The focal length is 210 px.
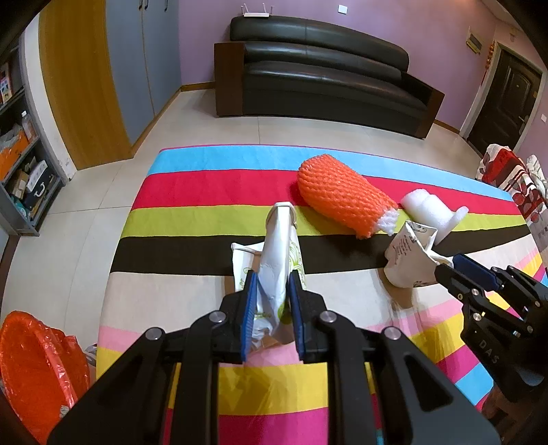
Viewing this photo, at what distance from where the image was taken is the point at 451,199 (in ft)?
1.001

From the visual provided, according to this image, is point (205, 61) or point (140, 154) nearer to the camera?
point (140, 154)

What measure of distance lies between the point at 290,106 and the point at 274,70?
282mm

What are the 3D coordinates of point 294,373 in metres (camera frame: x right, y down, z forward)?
(0.018, 0.121, 0.141)

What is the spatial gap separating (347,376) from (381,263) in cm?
19.2

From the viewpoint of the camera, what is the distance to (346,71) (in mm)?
1248

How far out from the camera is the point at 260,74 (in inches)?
41.69

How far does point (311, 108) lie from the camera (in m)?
1.282

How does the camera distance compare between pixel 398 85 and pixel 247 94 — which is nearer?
pixel 247 94

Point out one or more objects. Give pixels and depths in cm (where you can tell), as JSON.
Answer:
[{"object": "orange bin", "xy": [31, 363]}, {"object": "white packet", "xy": [278, 260], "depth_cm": 11.2}]

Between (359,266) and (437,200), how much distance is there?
0.169 meters

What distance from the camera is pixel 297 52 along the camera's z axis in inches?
48.68

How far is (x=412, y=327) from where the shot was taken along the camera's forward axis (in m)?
0.166

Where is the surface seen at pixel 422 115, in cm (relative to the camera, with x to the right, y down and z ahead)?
(128.2, -94.3, 128.4)

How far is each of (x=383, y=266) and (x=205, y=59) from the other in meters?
2.184

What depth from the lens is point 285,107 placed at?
127.2cm

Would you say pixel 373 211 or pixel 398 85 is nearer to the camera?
pixel 373 211

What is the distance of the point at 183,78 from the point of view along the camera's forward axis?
158.2cm
